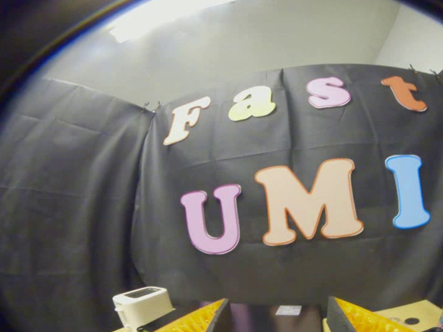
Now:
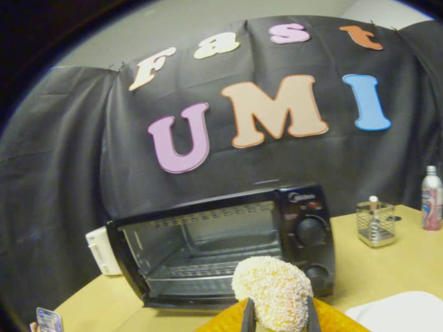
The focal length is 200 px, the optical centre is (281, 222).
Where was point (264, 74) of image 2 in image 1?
[300, 153]
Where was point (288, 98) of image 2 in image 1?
[325, 191]
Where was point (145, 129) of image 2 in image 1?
[178, 198]
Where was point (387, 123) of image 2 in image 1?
[426, 217]
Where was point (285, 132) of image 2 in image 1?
[317, 233]
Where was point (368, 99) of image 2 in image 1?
[410, 189]
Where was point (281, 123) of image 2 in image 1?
[314, 222]
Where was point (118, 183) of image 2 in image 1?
[148, 245]
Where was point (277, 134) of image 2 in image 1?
[309, 235]
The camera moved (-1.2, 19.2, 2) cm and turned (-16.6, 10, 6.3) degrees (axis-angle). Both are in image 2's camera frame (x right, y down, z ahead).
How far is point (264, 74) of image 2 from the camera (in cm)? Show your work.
In image 1: (300, 153)
Lens distortion: too large to triangulate
Depth by eye ~ 55.6 cm
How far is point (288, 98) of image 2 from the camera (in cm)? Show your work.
In image 1: (325, 191)
Lens distortion: too large to triangulate
Depth by eye ~ 59.3 cm
